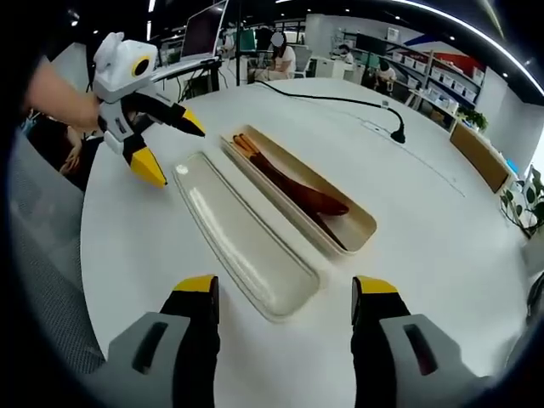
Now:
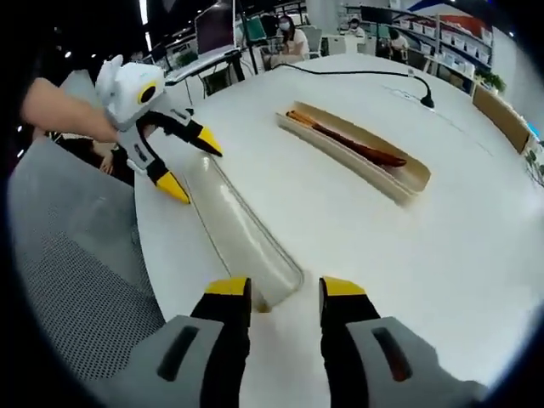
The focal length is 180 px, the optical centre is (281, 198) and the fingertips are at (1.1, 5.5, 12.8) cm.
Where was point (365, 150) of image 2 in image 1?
[305, 191]
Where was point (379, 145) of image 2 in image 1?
[323, 187]
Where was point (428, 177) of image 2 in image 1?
[373, 230]
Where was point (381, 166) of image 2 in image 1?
[315, 214]
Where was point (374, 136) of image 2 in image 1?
[318, 176]
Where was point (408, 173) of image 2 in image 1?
[352, 222]
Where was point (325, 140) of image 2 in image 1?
[257, 175]
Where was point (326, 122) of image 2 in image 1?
[270, 153]
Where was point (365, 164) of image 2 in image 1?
[295, 210]
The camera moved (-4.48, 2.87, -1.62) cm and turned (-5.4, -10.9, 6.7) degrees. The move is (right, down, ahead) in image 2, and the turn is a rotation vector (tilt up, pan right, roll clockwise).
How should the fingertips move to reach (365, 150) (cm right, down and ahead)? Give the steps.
In image 1: (305, 191)
Lens distortion: too large to triangulate
Depth by eye ≈ 19.1 cm
Right of the camera ≈ 9.8 cm
Down from the camera ≈ -5.7 cm
From the fingertips = (right, down, depth) − fingertips = (9.8, -5.7, 19.1) − (1.1, 5.5, 12.8) = (8.7, -11.2, 6.3) cm
Between the fingers? no
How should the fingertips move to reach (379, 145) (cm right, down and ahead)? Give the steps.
In image 1: (323, 187)
Lens distortion: too large to triangulate
Depth by eye ≈ 19.1 cm
Right of the camera ≈ 12.0 cm
Down from the camera ≈ -6.4 cm
From the fingertips = (right, down, depth) − fingertips = (12.0, -6.4, 19.1) − (1.1, 5.5, 12.8) = (10.9, -11.9, 6.3) cm
Between the fingers? no
